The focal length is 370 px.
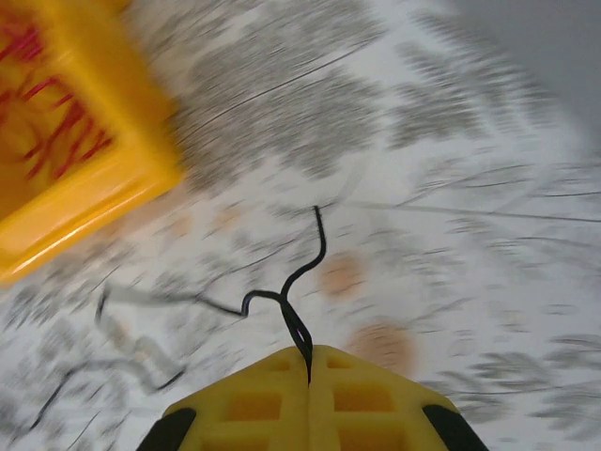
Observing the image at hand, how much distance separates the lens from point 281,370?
7.7 centimetres

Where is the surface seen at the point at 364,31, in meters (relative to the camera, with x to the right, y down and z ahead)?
(0.031, -0.098, 0.185)

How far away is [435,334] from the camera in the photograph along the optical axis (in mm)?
156

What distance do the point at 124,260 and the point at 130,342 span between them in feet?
0.15

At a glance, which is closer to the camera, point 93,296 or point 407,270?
point 407,270

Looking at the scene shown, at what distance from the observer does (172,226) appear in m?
0.20

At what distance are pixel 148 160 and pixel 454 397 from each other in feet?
0.55

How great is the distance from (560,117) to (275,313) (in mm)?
152

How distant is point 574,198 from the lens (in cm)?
14.8

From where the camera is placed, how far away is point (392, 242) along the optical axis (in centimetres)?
16.7

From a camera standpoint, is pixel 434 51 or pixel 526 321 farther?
pixel 434 51

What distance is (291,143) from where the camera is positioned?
188mm

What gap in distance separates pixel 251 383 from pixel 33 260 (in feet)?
0.57

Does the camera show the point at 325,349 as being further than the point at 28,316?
No

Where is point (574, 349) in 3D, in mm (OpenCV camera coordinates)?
(105, 48, 141)

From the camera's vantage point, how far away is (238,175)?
19.4cm

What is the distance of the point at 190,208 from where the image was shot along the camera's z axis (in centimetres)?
20.0
